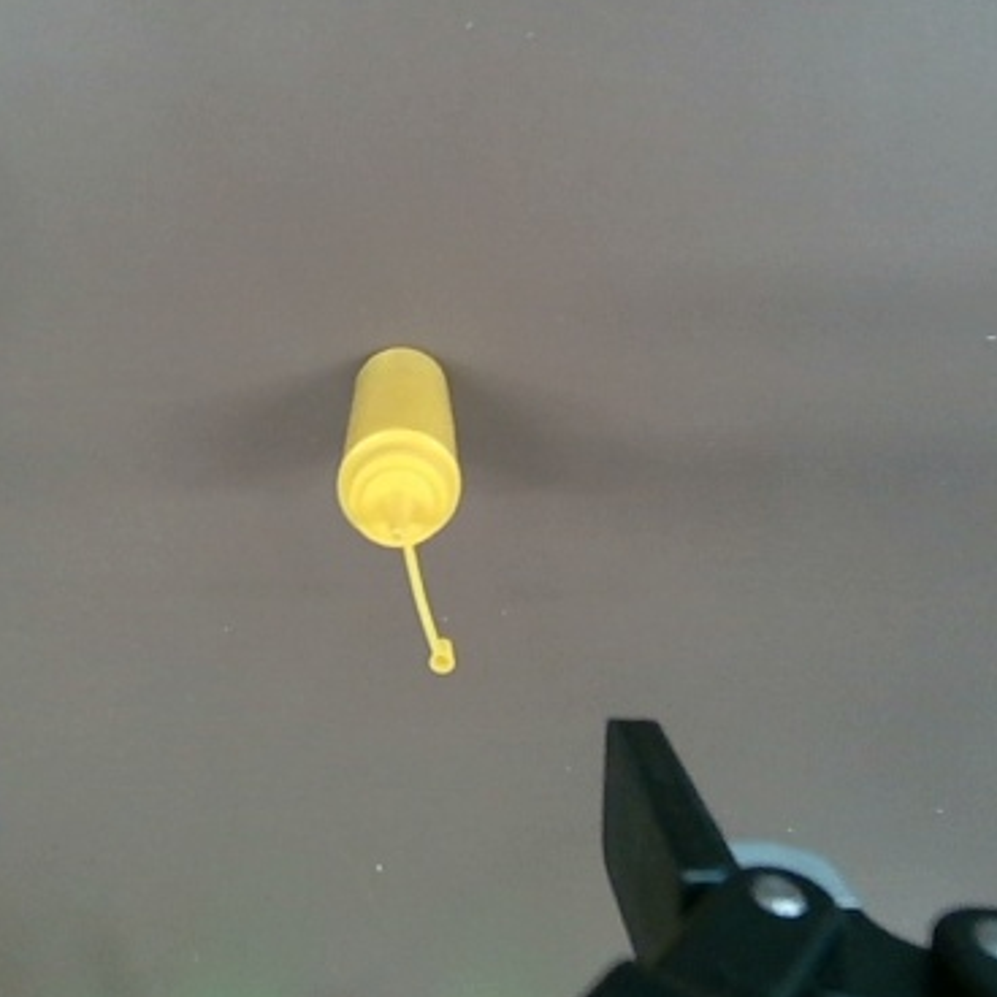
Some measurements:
The side offset from the fingertips to the yellow bottle works out to 0.023 m to the right.
Along where the gripper points, the separation between its tips and the yellow bottle is 0.232 m.
